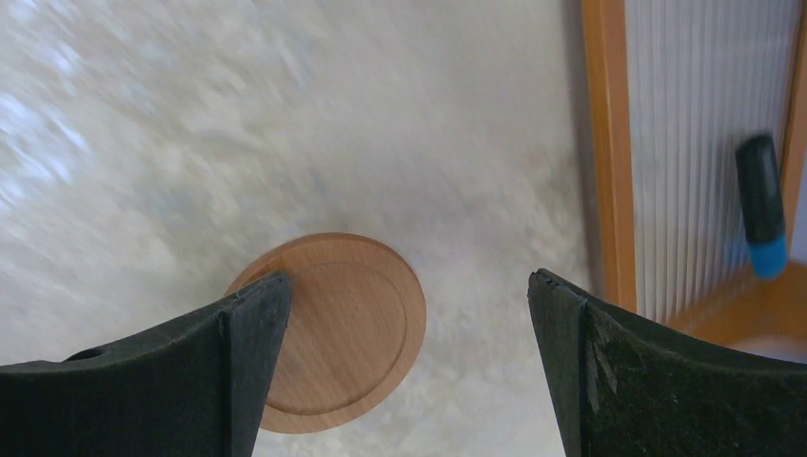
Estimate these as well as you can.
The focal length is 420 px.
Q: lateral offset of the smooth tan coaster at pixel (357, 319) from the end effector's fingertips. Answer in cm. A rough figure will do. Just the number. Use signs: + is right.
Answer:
-2
